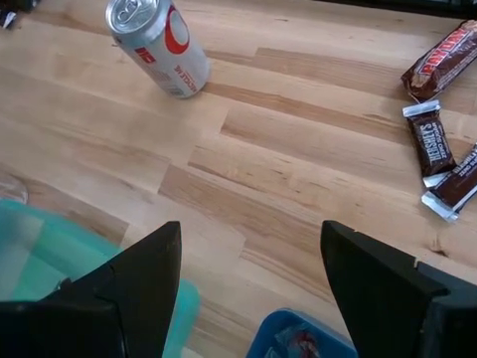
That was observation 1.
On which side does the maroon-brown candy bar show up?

Right.

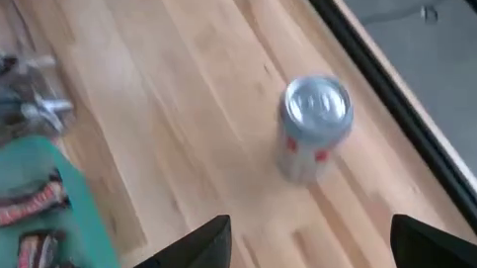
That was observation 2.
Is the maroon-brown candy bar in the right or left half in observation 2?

Left.

